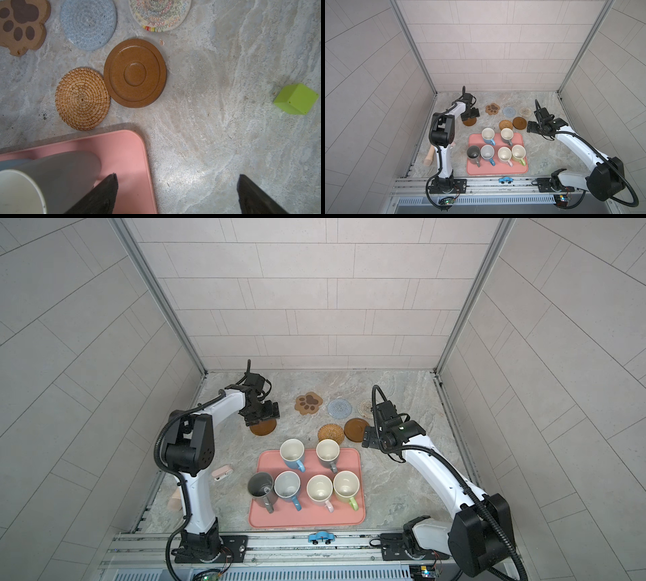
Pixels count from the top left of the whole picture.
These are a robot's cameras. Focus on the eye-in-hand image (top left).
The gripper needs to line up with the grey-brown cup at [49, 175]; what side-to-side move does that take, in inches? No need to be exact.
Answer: left: 6
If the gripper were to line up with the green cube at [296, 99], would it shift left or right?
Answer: right
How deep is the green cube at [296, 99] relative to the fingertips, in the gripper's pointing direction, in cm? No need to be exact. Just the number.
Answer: 10
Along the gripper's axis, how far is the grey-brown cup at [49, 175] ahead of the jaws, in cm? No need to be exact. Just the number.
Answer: 3
